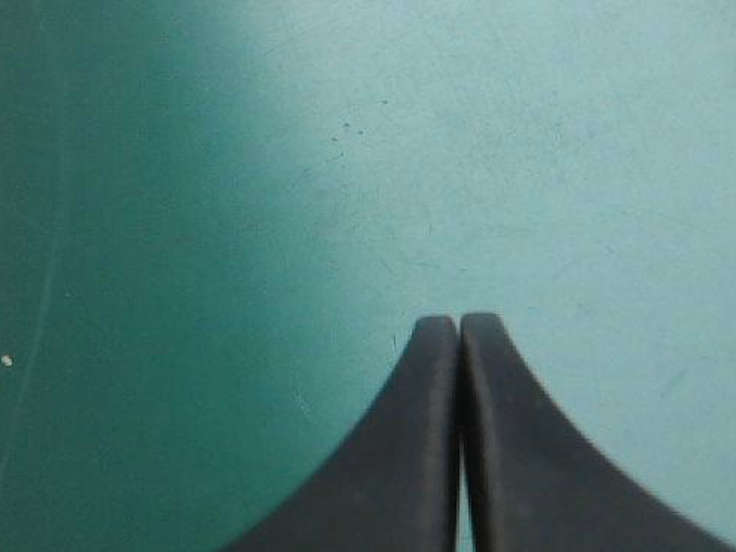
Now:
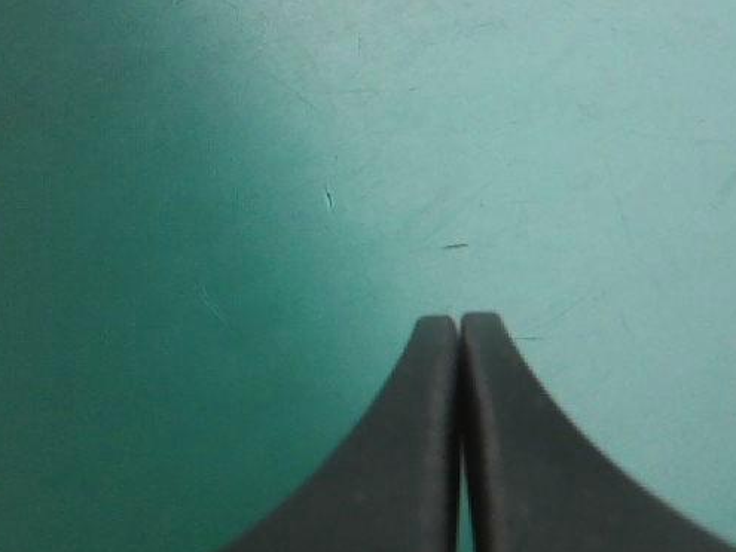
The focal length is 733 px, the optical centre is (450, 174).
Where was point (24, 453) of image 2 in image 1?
[162, 495]
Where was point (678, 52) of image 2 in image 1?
[654, 276]
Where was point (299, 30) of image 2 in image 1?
[388, 211]
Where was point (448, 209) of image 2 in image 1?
hidden
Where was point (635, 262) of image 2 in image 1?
[603, 427]
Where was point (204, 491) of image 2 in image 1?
hidden
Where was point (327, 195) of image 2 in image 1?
[393, 340]
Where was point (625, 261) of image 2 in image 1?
[596, 425]
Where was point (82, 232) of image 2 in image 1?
[219, 339]
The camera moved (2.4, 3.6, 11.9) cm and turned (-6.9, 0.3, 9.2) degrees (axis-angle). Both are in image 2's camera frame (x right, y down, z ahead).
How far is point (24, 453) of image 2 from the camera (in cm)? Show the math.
Same point in image 1: (162, 495)
Lens distortion: small
Without the rotation = (162, 495) rotated by (6.9, -0.3, -9.2) degrees = (217, 435)
Parallax in x = 217 − 24 = 193 px
Pixels from centre = 217 − 450 = -233 px
Depth = (focal length × move right − pixels from centre × move ahead) ÷ parallax = (733 × 2.4 − (-233) × 11.9) ÷ 193 = (1759.2 − (-2772.7)) ÷ 193 = 4531.9 ÷ 193 = 23.5 cm
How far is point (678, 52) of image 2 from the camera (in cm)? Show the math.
Same point in image 1: (654, 276)
Lens distortion: small
Without the rotation = (654, 276) rotated by (6.9, -0.3, -9.2) degrees = (655, 154)
Parallax in y = 154 − 52 = 102 px
Pixels from centre = 154 − 174 = -20 px
Depth = (focal length × move down − pixels from centre × move ahead) ÷ parallax = (733 × 3.6 − (-20) × 11.9) ÷ 102 = (2638.8 − (-238)) ÷ 102 = 2876.8 ÷ 102 = 28.2 cm
